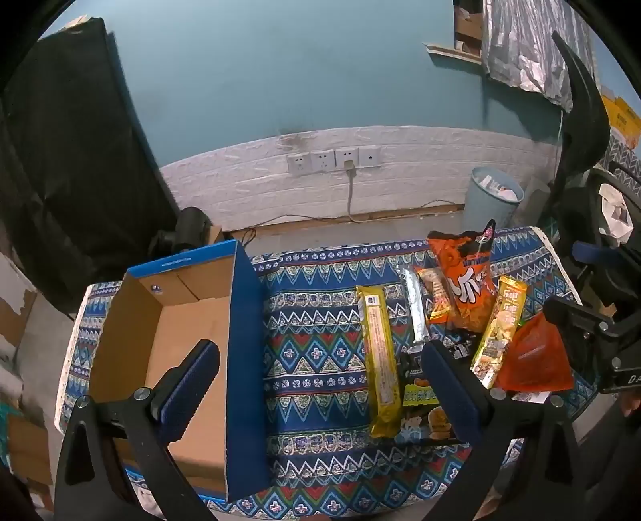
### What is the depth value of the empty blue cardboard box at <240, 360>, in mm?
Roughly 239 millimetres from the viewpoint.

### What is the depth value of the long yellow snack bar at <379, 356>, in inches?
Looks like 11.2 inches.

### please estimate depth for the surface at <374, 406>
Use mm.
Depth: 252 millimetres.

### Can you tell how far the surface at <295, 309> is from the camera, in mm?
Roughly 351 millimetres.

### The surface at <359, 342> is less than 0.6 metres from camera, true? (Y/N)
Y.

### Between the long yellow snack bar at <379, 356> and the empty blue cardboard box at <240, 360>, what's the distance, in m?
About 0.164 metres, straight-line.

